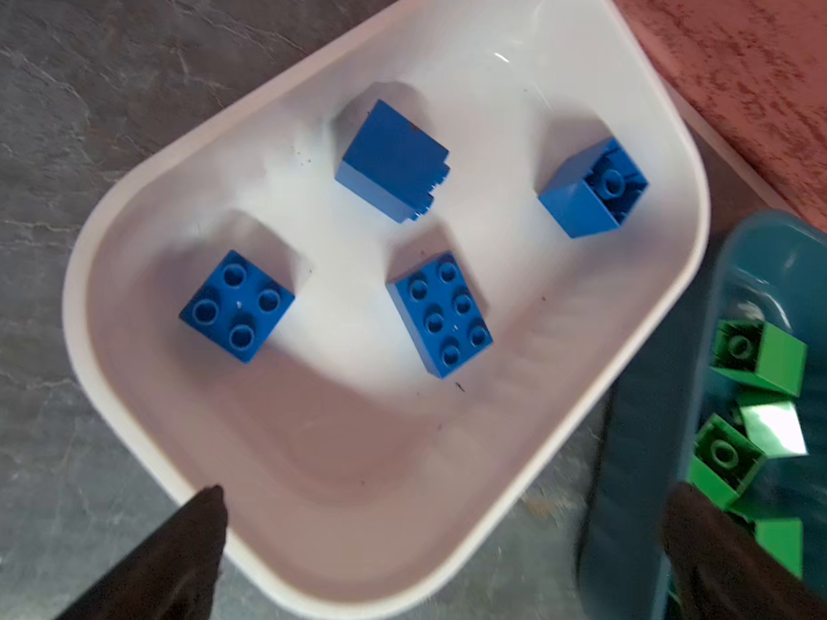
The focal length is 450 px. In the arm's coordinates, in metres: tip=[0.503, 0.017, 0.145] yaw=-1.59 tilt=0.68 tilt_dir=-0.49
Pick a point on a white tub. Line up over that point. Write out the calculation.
White tub: pixel (76, 302)
Where the gripper would land: (345, 405)
Error right in the picture ≈ -0.086 m
Error up in the picture ≈ 0.042 m
Picture right, in the arm's axes = (cos(yaw), sin(yaw)) = (cos(-1.59), sin(-1.59)) = (-0.019, -1.000)
Picture up, in the arm's axes = (-sin(yaw), cos(yaw)) = (1.000, -0.019)
Move = error right × picture right + error up × picture up = -0.086 × (-0.019, -1.000) + 0.042 × (1.000, -0.019) = (0.044, 0.085) m
Target = tip + move = (0.503, 0.017) + (0.044, 0.085) = (0.547, 0.102) m
Distance to move = √(0.044² + 0.085²) = 0.096 m
Lined up before moving (within 0.02 m)? 0.096 ≥ 0.02, so no
